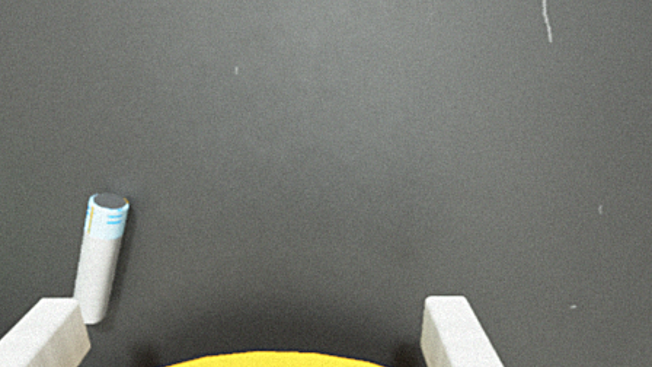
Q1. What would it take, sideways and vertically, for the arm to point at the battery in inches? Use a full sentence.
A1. Lining up the fingers on the battery means moving them 2.0 inches to the left and 0.1 inches up.

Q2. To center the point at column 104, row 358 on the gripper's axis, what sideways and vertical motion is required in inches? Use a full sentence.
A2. The in-plane displacement between the gripper axis and the point at column 104, row 358 amounts to 2.5 inches to the left and 1.9 inches down.

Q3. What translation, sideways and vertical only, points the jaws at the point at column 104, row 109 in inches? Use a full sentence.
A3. To face the point at column 104, row 109 head-on, the hand should translate 1.8 inches to the left and 1.8 inches up.

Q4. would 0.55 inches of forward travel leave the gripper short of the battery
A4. yes

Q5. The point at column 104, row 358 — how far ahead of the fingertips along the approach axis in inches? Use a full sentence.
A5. Measured along the approach axis, the fingertips are short of the point at column 104, row 358 by 1.5 inches.

